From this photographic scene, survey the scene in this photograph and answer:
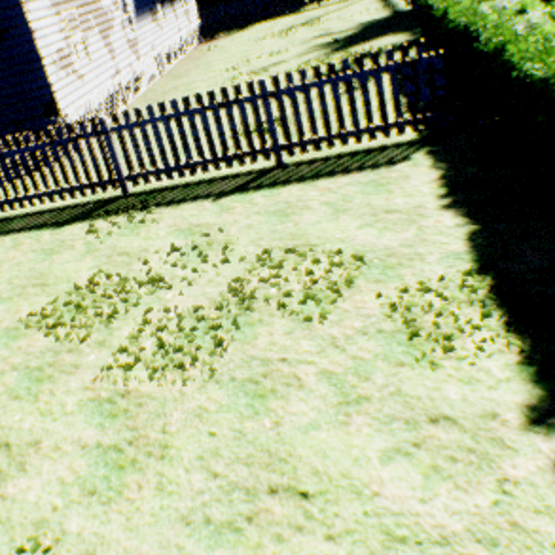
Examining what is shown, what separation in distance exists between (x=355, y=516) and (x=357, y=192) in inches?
227

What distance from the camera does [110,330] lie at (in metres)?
7.26

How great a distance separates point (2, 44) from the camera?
14252 millimetres

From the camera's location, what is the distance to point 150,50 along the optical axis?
23.2 metres

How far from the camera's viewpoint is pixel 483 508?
4.40 meters

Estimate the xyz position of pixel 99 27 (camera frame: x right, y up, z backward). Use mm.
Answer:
(-5782, 8119, -18313)

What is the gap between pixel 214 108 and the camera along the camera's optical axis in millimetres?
10841

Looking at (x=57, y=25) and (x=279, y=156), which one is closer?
(x=279, y=156)

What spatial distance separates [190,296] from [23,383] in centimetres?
223

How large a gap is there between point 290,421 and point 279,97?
696 centimetres

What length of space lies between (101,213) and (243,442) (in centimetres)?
706

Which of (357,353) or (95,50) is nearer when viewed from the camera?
(357,353)

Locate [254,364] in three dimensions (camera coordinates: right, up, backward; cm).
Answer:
(-27, -84, -616)

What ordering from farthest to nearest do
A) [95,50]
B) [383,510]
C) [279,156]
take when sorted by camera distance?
[95,50] > [279,156] > [383,510]

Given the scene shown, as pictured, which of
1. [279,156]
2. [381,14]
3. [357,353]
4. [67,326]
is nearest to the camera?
[357,353]

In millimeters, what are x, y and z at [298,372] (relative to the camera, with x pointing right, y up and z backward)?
(150, -867, -5943)

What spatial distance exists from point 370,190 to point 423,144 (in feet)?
6.10

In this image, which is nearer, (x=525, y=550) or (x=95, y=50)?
(x=525, y=550)

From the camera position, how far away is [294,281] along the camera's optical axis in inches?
293

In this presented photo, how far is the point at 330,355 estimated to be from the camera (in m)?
6.08

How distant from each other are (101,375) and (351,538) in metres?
3.26

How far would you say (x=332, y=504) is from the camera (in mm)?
4596

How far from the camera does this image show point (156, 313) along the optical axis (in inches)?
292
